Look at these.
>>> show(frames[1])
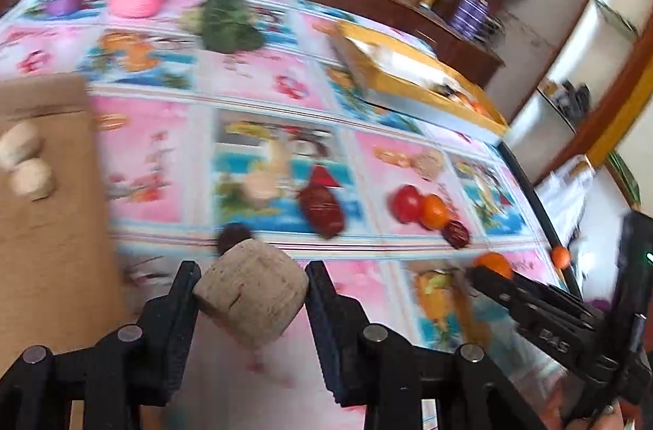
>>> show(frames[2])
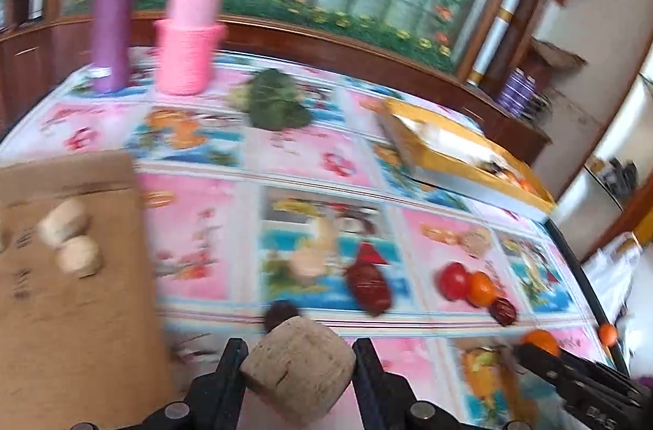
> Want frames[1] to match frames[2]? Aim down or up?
Up
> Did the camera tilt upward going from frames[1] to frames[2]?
Yes
